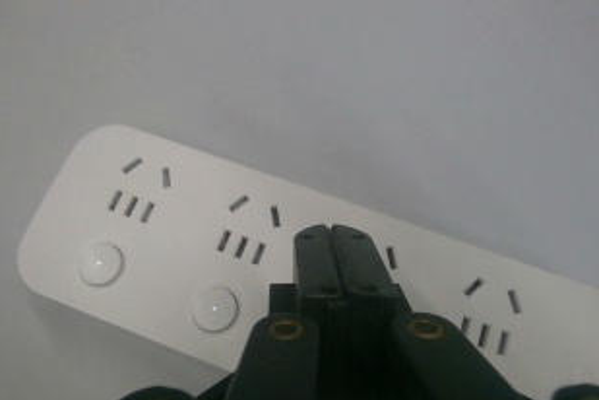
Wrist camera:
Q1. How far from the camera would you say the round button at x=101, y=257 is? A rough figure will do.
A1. 14 cm

